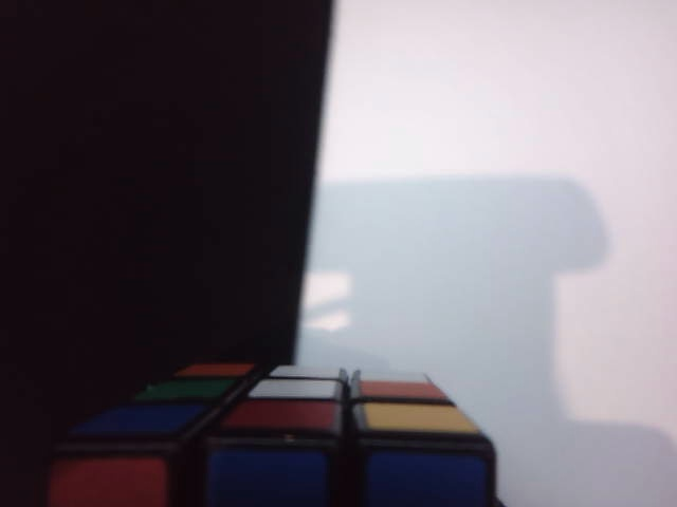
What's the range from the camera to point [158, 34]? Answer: 14.9 centimetres.
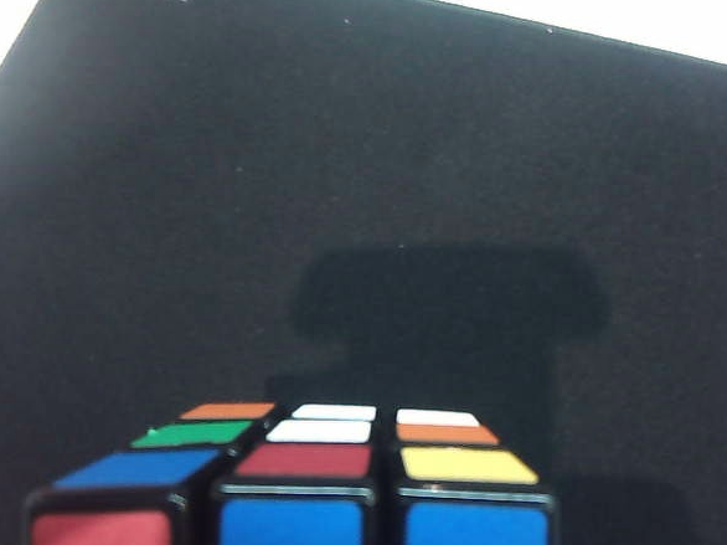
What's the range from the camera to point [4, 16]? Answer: 21.8 centimetres.
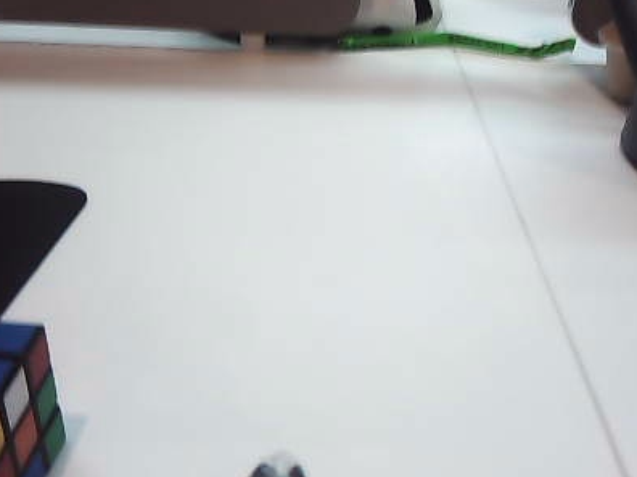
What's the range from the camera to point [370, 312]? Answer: 37.7 centimetres.
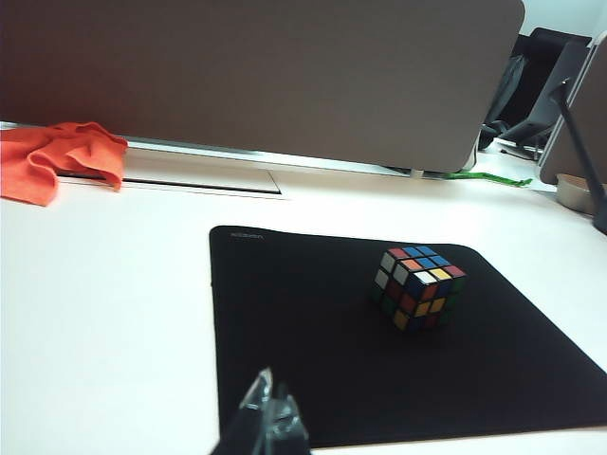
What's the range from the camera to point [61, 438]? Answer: 24.4 centimetres.
